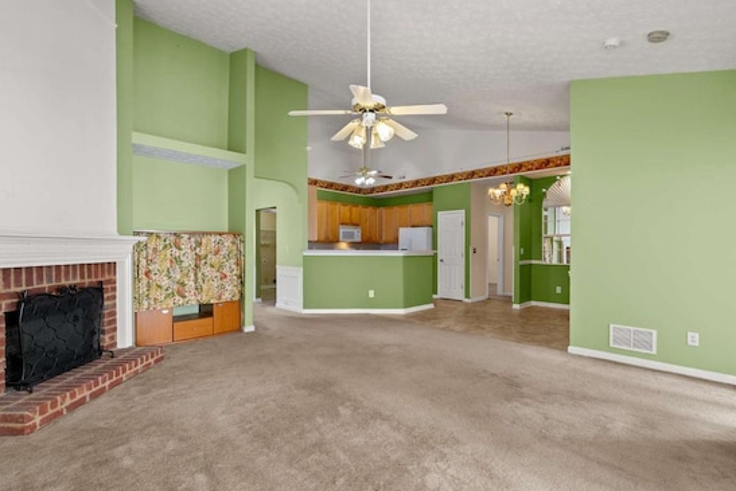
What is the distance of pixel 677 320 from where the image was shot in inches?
150

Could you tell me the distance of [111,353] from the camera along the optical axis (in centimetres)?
364

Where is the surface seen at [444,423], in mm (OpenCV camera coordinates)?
(507, 1178, 2614)

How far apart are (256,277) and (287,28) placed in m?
6.39

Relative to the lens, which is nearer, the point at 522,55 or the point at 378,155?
the point at 522,55

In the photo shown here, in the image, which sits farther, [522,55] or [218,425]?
[522,55]

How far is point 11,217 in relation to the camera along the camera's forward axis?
8.84ft

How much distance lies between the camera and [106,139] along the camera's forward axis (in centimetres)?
365

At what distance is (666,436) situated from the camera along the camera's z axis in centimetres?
248

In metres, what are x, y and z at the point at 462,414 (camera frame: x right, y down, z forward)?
(0.65, 1.18, 2.74)

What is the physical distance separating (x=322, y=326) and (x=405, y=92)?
3.54 meters

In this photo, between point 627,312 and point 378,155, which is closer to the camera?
point 627,312

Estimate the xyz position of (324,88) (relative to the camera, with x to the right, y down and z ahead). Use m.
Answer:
(-0.67, -2.43, 6.17)

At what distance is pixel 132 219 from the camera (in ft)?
13.8

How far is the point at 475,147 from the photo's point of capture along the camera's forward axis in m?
8.26

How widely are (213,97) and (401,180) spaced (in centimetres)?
536

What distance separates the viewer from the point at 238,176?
5.24m

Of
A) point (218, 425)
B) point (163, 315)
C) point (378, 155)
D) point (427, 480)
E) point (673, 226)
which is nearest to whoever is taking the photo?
point (427, 480)

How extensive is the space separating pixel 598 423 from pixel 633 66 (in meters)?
3.38

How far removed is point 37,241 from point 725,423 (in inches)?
196

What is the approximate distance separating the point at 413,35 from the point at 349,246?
21.9 feet

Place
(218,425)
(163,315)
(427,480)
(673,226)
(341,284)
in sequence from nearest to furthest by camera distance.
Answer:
(427,480), (218,425), (673,226), (163,315), (341,284)

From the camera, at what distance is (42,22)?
2984mm
